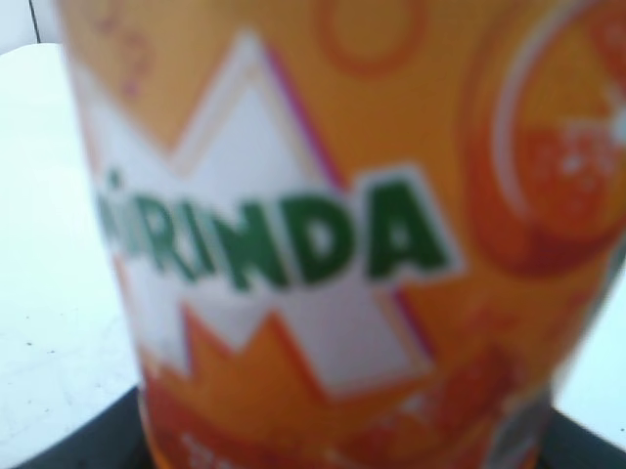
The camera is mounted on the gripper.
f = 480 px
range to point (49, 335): 21.9 centimeters
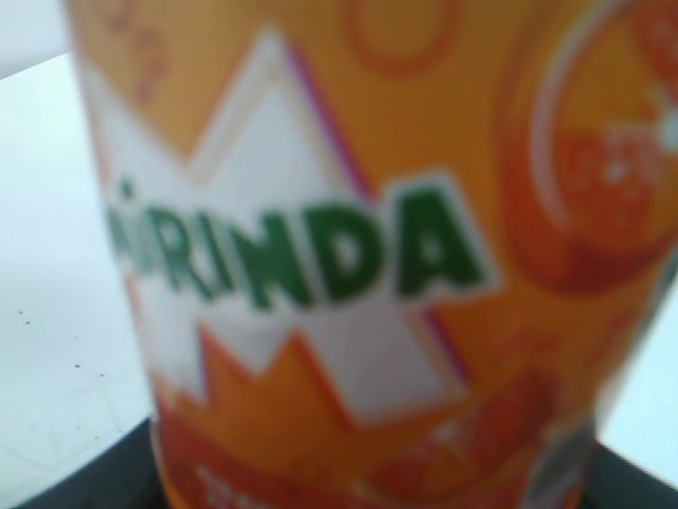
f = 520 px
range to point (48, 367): 21.9 centimeters
